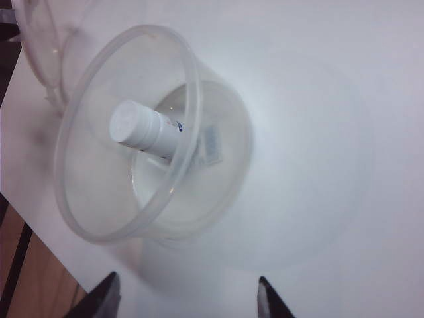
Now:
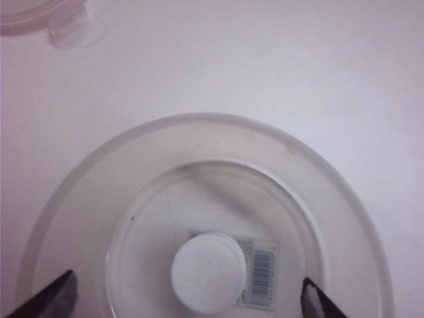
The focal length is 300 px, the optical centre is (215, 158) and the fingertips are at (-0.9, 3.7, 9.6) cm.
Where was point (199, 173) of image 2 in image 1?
[169, 102]
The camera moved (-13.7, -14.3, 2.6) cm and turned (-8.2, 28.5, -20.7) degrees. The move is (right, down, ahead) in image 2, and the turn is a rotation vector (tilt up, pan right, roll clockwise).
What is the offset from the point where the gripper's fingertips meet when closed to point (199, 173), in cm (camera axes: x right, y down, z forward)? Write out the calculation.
Same point in image 1: (169, 102)
Lens distortion: small
Corrected for the turn = (169, 102) rotated by (8.2, -28.5, 20.7) degrees = (26, -10)
Disparity in y = -10 - 173 = -183 px
Pixels from centre = -10 - 158 = -168 px
Depth = (focal length * move down - pixels from centre * move ahead) / disparity = (300 * (-14.3) - (-168) * 2.6) / (-183) = (-4290 - (-436.8)) / (-183) = -3853.2 / (-183) = 21.1 cm
Right of the camera = (x - centre x) * depth / focal length = (199 - 215) * 21.1 / 300 = -1.1 cm
Down from the camera = (y - centre y) * depth / focal length = (173 - 158) * 21.1 / 300 = 1.1 cm
Offset = (right, down, depth) - fingertips = (-1.1, 1.1, 21.1) - (-0.9, 3.7, 9.6) = (-0.2, -2.6, 11.5) cm
Between the fingers? no
